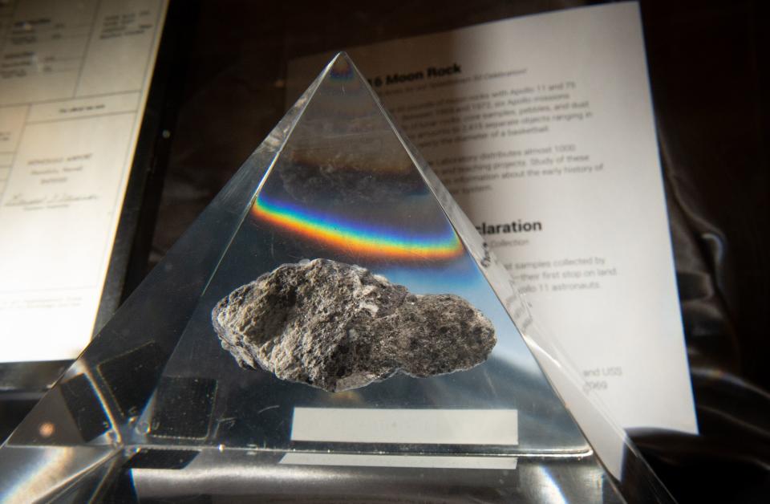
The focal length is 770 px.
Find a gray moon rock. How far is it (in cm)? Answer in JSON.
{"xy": [348, 327], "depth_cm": 21.3}
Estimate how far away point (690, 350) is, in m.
0.29
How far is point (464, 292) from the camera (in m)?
0.22
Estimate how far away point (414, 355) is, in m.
0.22
